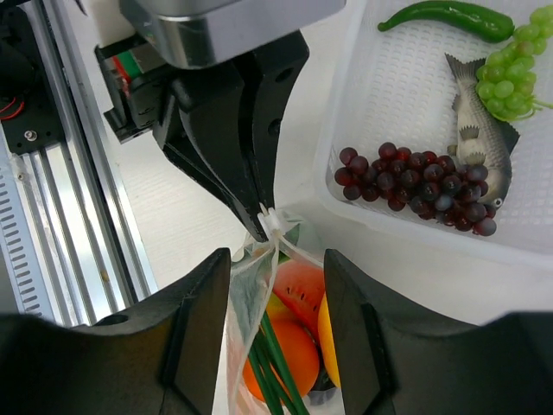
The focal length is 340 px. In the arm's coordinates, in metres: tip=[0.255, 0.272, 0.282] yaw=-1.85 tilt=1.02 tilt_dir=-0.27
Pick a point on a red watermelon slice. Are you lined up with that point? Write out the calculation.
Red watermelon slice: pixel (298, 281)
Spot straight below the gripper: (277, 256)
Error right in the picture ≈ 0.016 m
Error up in the picture ≈ -0.020 m
Picture right, in the arm's axes = (cos(yaw), sin(yaw)) = (cos(-1.85), sin(-1.85)) = (-0.276, -0.961)
Picture up, in the arm's axes = (-sin(yaw), cos(yaw)) = (0.961, -0.276)
Move = error right * picture right + error up * picture up = 0.016 * (-0.276, -0.961) + (-0.020) * (0.961, -0.276) = (-0.024, -0.010) m
Goal = tip + move = (0.255, 0.272) + (-0.024, -0.010) = (0.231, 0.262) m
Distance to move = sqrt((-0.024)^2 + (-0.010)^2) = 0.026 m
Lined up (within 0.02 m)? 0.026 >= 0.02, so no
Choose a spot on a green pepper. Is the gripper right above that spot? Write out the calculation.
Green pepper: pixel (492, 26)
Spot straight below the gripper: (277, 256)
Error right in the picture ≈ 0.264 m
Error up in the picture ≈ 0.282 m
Picture right, in the arm's axes = (cos(yaw), sin(yaw)) = (cos(-1.85), sin(-1.85)) = (-0.276, -0.961)
Picture up, in the arm's axes = (-sin(yaw), cos(yaw)) = (0.961, -0.276)
Move = error right * picture right + error up * picture up = 0.264 * (-0.276, -0.961) + 0.282 * (0.961, -0.276) = (0.198, -0.332) m
Goal = tip + move = (0.255, 0.272) + (0.198, -0.332) = (0.453, -0.060) m
Distance to move = sqrt(0.198^2 + (-0.332)^2) = 0.387 m
Lined up (within 0.02 m)? 0.387 >= 0.02, so no
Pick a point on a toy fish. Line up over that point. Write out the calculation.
Toy fish: pixel (486, 140)
Spot straight below the gripper: (277, 256)
Error right in the picture ≈ 0.237 m
Error up in the picture ≈ 0.132 m
Picture right, in the arm's axes = (cos(yaw), sin(yaw)) = (cos(-1.85), sin(-1.85)) = (-0.276, -0.961)
Picture up, in the arm's axes = (-sin(yaw), cos(yaw)) = (0.961, -0.276)
Move = error right * picture right + error up * picture up = 0.237 * (-0.276, -0.961) + 0.132 * (0.961, -0.276) = (0.061, -0.264) m
Goal = tip + move = (0.255, 0.272) + (0.061, -0.264) = (0.316, 0.008) m
Distance to move = sqrt(0.061^2 + (-0.264)^2) = 0.271 m
Lined up to begin with (within 0.02 m)? 0.271 >= 0.02, so no
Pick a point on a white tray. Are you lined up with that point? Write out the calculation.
White tray: pixel (394, 88)
Spot straight below the gripper: (277, 256)
Error right in the picture ≈ 0.148 m
Error up in the picture ≈ 0.217 m
Picture right, in the arm's axes = (cos(yaw), sin(yaw)) = (cos(-1.85), sin(-1.85)) = (-0.276, -0.961)
Picture up, in the arm's axes = (-sin(yaw), cos(yaw)) = (0.961, -0.276)
Move = error right * picture right + error up * picture up = 0.148 * (-0.276, -0.961) + 0.217 * (0.961, -0.276) = (0.168, -0.202) m
Goal = tip + move = (0.255, 0.272) + (0.168, -0.202) = (0.423, 0.070) m
Distance to move = sqrt(0.168^2 + (-0.202)^2) = 0.263 m
Lined up (within 0.02 m)? 0.263 >= 0.02, so no
